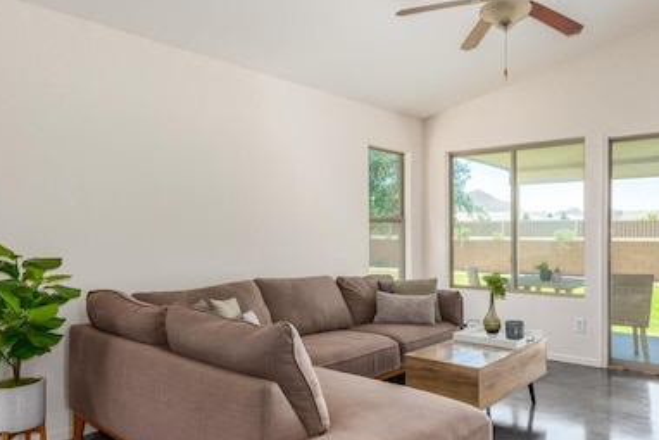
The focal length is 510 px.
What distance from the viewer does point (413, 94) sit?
5.21m

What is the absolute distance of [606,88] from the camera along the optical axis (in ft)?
15.0

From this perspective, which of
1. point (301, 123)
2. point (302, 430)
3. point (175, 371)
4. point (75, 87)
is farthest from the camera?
point (301, 123)

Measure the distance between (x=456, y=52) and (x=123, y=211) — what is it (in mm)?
2939

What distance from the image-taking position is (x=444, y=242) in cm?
579

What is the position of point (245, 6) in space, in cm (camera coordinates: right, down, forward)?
(-51, -135, 338)

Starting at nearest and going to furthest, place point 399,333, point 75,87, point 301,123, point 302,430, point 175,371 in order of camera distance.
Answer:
1. point 302,430
2. point 175,371
3. point 75,87
4. point 399,333
5. point 301,123

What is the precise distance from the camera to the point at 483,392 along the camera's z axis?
283cm

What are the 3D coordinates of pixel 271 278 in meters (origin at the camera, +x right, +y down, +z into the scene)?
(-0.46, 0.50, 4.30)

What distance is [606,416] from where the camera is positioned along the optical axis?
3.23 meters

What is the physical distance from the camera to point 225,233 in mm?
4141

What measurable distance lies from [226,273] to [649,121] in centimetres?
386

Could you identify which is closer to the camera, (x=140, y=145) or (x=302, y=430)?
(x=302, y=430)

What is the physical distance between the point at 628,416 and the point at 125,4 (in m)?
4.15

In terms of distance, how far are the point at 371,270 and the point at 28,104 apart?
345 cm

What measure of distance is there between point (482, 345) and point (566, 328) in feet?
5.99

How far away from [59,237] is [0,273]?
391mm

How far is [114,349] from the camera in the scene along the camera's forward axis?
2696mm

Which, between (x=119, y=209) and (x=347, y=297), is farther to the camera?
(x=347, y=297)

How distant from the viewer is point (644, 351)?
4.31 meters

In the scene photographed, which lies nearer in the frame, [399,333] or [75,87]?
[75,87]

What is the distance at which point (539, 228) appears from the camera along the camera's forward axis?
506 cm

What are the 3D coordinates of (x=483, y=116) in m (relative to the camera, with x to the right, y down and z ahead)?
(1.68, -1.11, 5.42)
